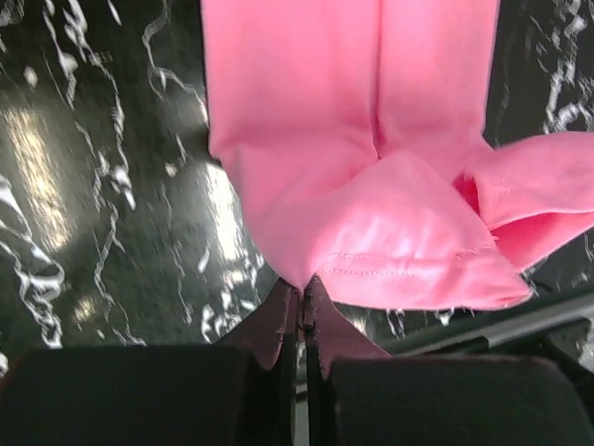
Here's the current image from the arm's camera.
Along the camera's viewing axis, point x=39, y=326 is 27.2 centimetres out.
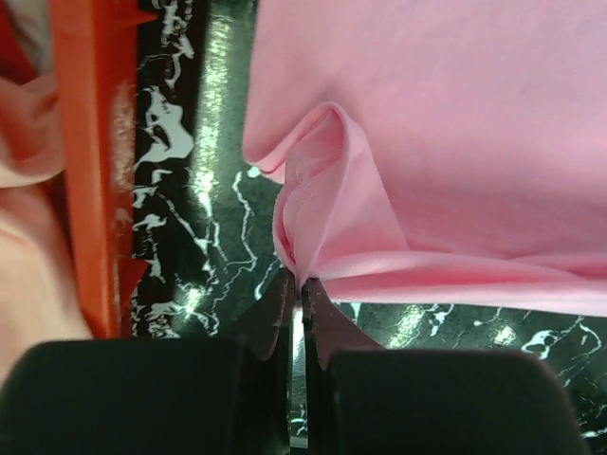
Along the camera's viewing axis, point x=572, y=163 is 20.6 centimetres out.
